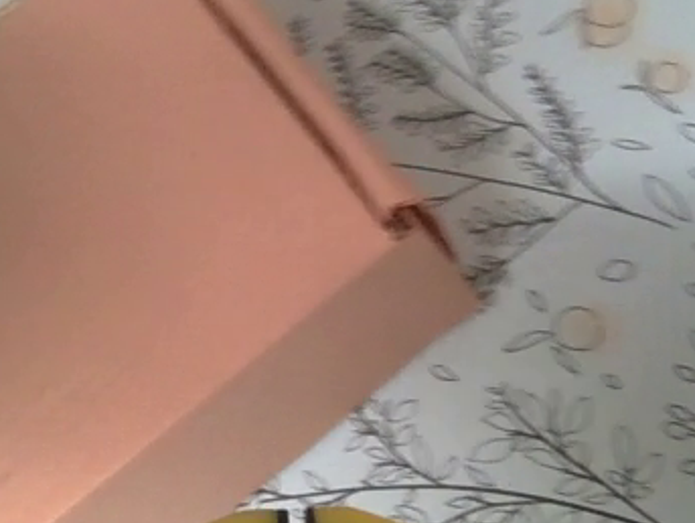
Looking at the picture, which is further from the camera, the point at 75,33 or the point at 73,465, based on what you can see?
the point at 75,33

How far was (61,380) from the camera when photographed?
0.482 feet

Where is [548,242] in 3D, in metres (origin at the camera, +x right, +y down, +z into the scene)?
(0.041, -0.004, 0.166)

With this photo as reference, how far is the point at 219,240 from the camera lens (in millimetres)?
143

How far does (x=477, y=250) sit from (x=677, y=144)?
1.75 inches

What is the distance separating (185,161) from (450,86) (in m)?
0.07

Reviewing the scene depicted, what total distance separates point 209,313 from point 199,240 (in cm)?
1.4

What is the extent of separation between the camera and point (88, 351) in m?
0.15

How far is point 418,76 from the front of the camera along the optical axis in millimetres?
183

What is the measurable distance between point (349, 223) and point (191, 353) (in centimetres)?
3.6

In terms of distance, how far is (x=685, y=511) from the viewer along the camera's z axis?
14.7 centimetres

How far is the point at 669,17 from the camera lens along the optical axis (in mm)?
168

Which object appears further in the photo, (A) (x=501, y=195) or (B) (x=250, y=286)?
(A) (x=501, y=195)

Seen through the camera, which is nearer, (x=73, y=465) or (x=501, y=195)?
(x=73, y=465)

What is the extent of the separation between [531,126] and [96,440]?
109 millimetres

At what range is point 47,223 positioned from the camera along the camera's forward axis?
156 mm

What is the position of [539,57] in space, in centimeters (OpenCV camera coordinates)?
(4.2, -4.5, 17.5)

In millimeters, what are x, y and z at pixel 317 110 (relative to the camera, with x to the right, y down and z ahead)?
(-6, -27, 142)

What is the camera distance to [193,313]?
0.464 ft

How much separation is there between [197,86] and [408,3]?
2.48 inches

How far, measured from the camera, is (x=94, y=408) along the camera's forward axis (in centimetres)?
14.3
